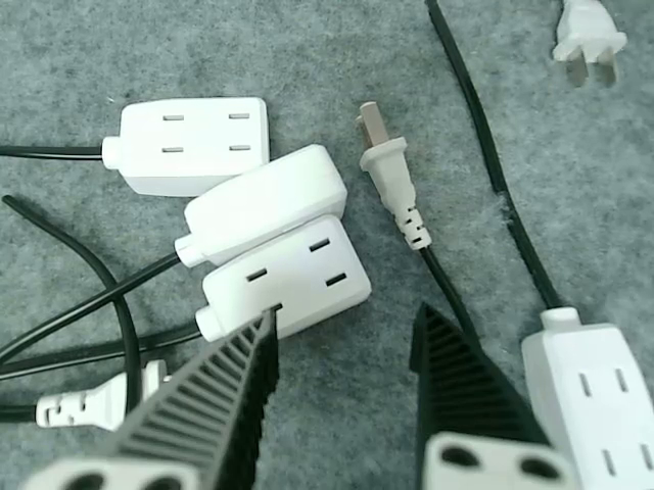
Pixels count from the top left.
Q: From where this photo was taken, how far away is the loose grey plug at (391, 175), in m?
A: 0.135 m
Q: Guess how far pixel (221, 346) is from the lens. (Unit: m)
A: 0.102 m
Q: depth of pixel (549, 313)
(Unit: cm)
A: 13.7 cm
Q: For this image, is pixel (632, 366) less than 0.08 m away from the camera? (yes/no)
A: no
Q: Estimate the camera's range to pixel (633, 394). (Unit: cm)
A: 11.9 cm
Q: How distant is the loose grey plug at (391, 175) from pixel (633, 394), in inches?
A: 3.3 in
